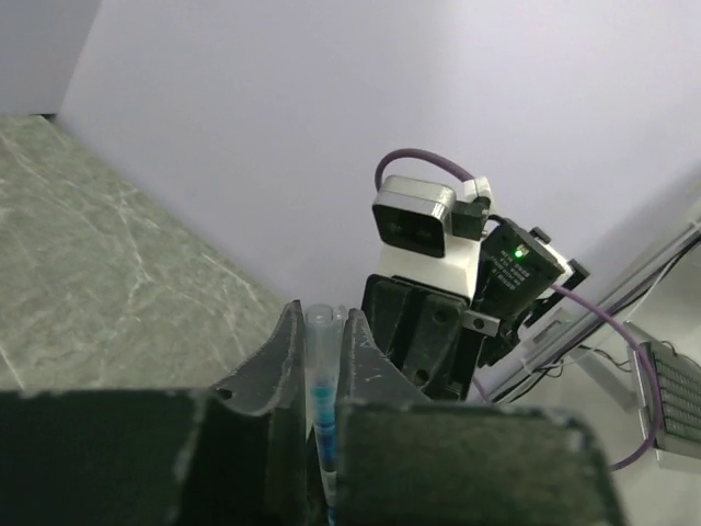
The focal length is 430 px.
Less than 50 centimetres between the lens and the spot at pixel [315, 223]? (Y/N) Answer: N
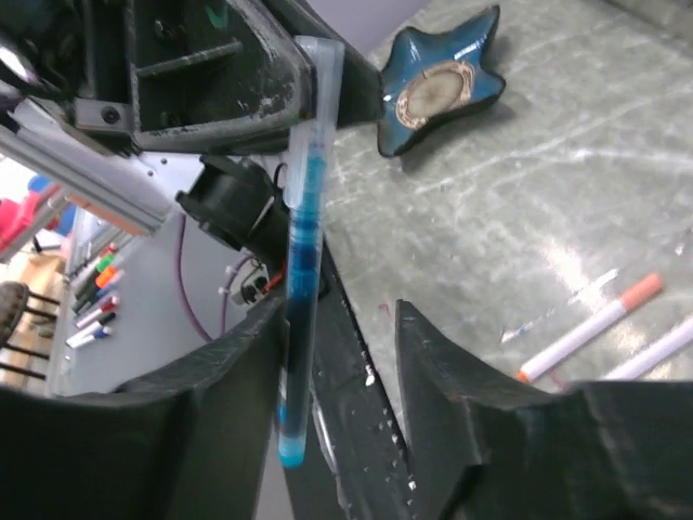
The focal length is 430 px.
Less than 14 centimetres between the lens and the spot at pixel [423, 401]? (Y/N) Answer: Y
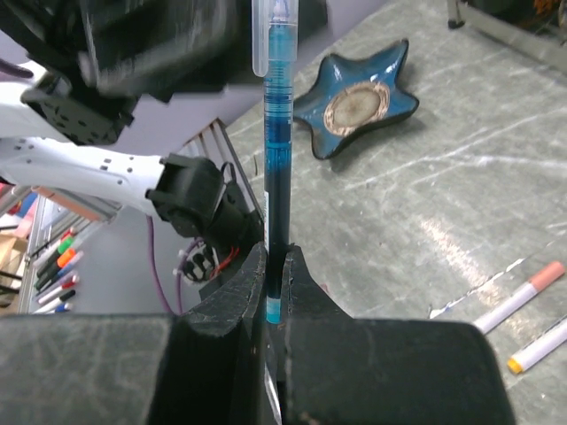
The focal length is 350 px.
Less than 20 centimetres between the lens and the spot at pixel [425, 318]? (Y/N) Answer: N
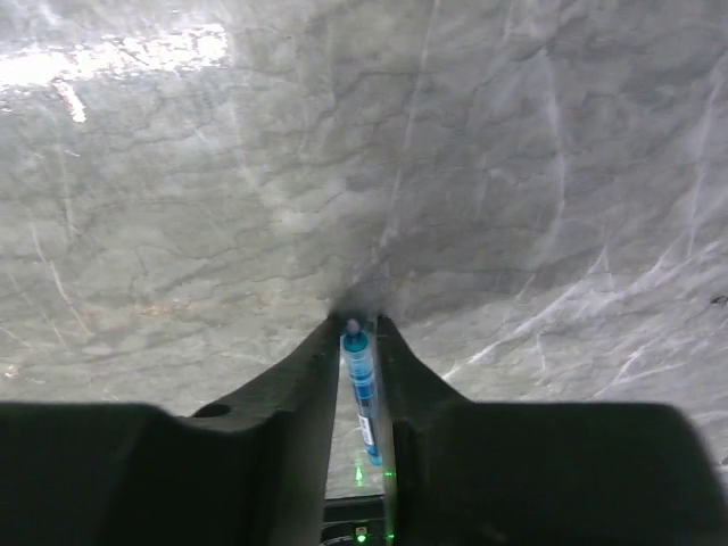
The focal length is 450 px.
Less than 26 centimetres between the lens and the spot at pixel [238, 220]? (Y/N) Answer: Y
